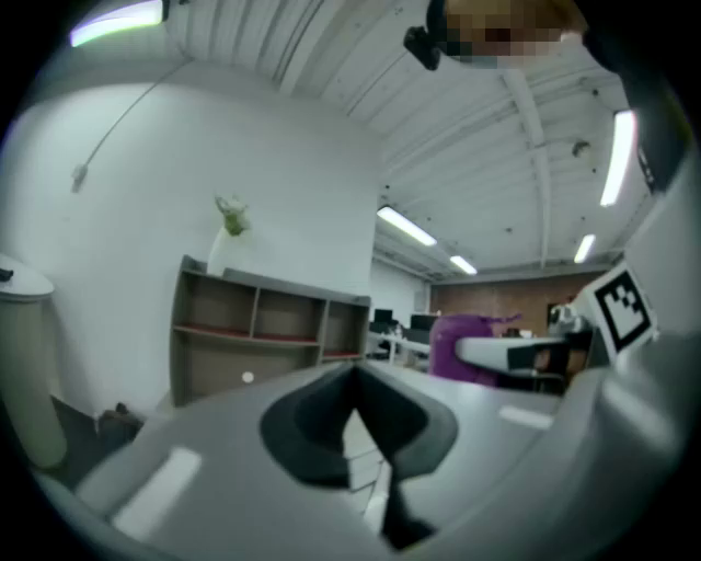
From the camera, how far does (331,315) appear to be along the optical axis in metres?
0.902

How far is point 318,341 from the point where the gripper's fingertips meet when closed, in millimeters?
696

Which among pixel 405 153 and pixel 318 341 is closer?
pixel 318 341

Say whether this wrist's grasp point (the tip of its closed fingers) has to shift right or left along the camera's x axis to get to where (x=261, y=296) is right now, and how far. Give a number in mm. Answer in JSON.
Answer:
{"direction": "left", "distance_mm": 432}

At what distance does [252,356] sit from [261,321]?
0.558 ft

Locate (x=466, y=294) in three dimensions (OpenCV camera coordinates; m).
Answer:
(3.905, 0.461, 4.981)

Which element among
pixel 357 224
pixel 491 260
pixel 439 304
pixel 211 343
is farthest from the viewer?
pixel 439 304

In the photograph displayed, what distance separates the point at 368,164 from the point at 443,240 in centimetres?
281.9

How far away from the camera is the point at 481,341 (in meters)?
0.125

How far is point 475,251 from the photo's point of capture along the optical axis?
3440mm

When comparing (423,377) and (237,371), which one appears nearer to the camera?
(423,377)

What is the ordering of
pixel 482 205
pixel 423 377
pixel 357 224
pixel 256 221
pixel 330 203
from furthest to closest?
1. pixel 482 205
2. pixel 357 224
3. pixel 330 203
4. pixel 256 221
5. pixel 423 377

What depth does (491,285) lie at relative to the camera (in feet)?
14.344

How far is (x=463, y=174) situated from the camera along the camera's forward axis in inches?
61.51

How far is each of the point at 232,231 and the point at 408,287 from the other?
17.982ft

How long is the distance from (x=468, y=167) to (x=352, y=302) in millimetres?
2034

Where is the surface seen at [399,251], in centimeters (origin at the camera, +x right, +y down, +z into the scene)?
(113.5, -70.1, 382.7)

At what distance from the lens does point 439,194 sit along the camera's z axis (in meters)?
2.007

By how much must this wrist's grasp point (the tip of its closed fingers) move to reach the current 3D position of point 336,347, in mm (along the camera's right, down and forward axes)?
(-93, 331, 792)

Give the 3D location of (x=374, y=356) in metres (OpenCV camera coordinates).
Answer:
(0.500, 1.706, 3.491)

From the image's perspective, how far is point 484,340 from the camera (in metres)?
0.124

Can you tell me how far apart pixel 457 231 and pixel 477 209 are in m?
0.762

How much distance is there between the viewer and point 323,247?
3.026 feet

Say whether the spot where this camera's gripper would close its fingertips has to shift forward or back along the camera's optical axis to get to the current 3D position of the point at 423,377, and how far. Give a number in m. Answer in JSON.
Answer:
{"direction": "back", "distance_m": 0.030}

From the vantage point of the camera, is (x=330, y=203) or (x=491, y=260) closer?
(x=330, y=203)

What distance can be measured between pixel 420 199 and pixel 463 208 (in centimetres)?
73.4

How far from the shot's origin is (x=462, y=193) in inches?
73.44
